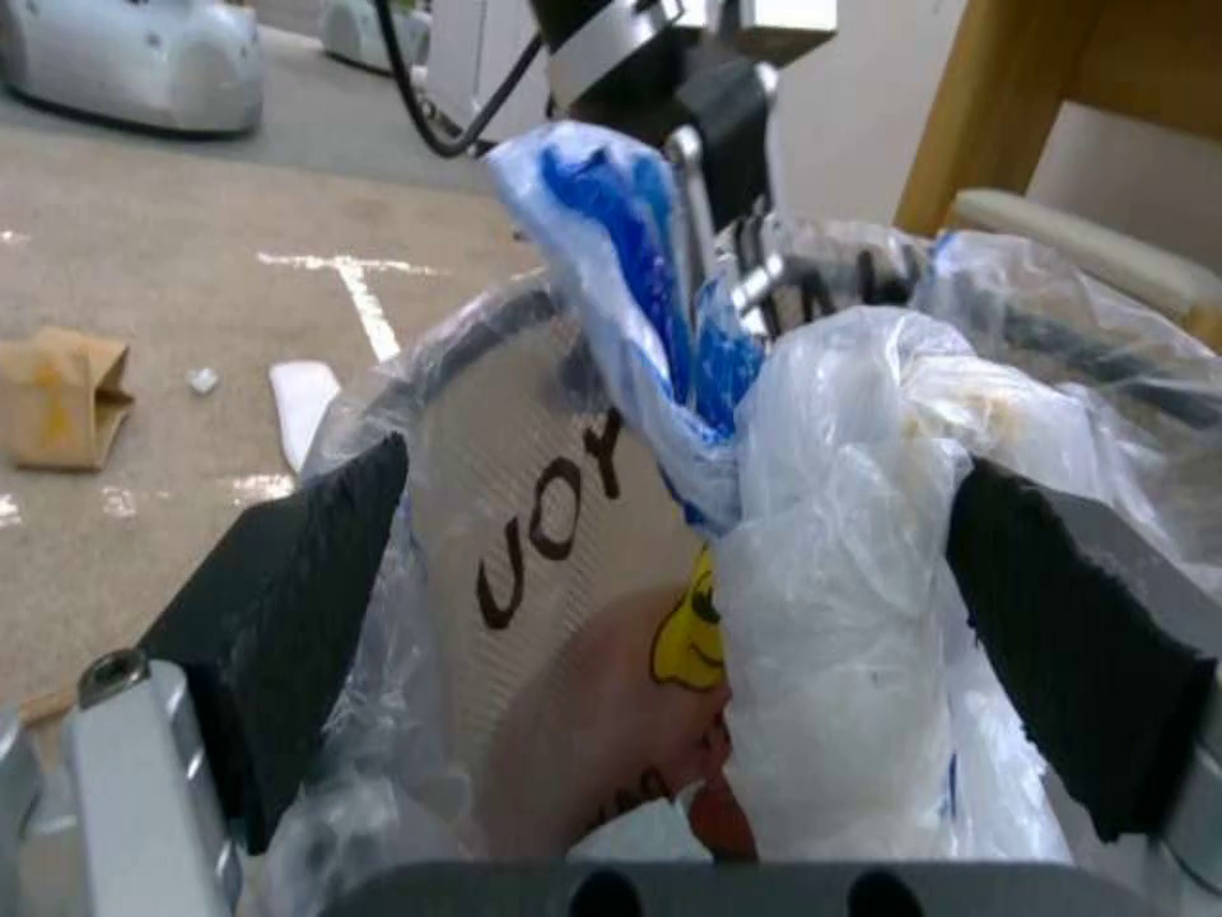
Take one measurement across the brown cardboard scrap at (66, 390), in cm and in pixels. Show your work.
Actual span: about 14.9 cm
Edges: (66, 329), (66, 470)
Span in the image = 470 - 329 = 141 px
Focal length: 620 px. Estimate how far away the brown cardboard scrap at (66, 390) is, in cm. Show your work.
Depth = focal length * actual span / span in the image = 620 * 14.9 / 141 = 65.5 cm
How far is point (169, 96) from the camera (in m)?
1.459
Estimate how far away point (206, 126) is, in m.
1.542
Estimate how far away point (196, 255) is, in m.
1.094
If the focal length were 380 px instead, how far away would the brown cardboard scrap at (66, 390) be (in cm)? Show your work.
Depth = focal length * actual span / span in the image = 380 * 14.9 / 141 = 40.2 cm
